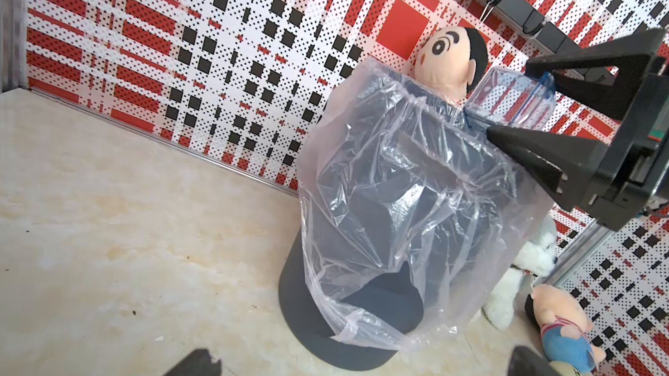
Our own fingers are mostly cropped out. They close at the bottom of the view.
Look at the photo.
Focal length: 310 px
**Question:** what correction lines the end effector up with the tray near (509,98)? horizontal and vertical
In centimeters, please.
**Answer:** 11.8 centimeters to the right; 4.1 centimeters up

